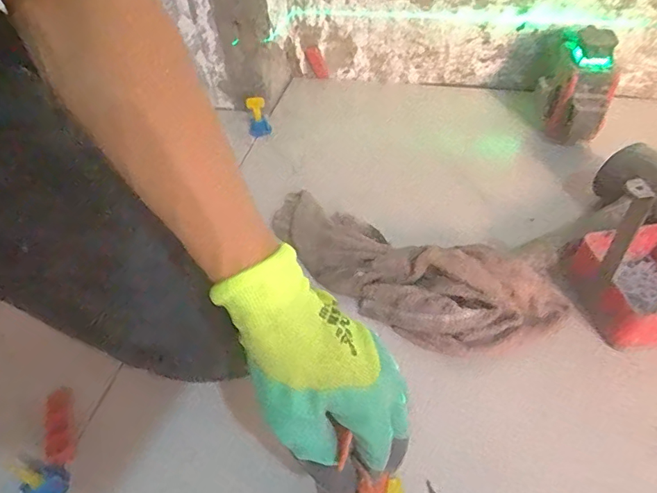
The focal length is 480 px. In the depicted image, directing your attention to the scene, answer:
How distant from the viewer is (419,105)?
2.585 feet

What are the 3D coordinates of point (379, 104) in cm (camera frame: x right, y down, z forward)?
(8.8, -24.4, 81.5)

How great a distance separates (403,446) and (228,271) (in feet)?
0.563

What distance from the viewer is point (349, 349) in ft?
0.938

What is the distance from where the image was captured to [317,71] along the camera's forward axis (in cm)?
81.3

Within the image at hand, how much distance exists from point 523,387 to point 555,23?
1.810 feet

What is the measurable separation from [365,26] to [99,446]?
670mm

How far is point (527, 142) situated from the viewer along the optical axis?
66.6 centimetres

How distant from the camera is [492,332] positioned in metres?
0.436

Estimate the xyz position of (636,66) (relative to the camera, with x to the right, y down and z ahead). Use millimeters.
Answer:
(448, -262, 692)

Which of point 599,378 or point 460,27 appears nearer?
point 599,378

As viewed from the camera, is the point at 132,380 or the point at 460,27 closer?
the point at 132,380

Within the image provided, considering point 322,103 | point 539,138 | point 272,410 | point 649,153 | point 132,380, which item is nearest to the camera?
point 272,410

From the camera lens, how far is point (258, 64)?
2.350 ft

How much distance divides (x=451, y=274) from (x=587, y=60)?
361 mm

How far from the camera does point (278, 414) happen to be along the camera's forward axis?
28.0 centimetres

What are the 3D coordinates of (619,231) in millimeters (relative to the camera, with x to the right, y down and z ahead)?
(277, -14, 451)

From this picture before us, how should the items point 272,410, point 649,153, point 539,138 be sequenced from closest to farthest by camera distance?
point 272,410 < point 649,153 < point 539,138

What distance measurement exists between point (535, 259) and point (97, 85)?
0.419 meters

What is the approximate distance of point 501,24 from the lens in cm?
70.3

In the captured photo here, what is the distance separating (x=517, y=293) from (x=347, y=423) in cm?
24.4

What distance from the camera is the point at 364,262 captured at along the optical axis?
50.1 centimetres

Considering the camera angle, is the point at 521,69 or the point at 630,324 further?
the point at 521,69
